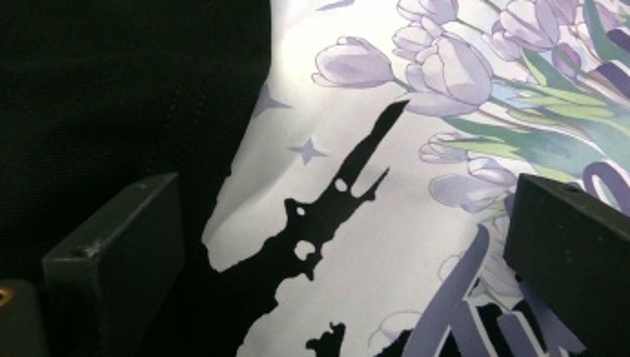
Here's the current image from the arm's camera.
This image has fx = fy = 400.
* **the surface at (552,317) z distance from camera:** 8cm
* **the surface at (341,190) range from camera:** 10cm
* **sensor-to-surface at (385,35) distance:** 11cm
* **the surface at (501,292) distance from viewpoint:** 9cm
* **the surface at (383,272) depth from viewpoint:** 9cm
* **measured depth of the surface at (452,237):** 9cm
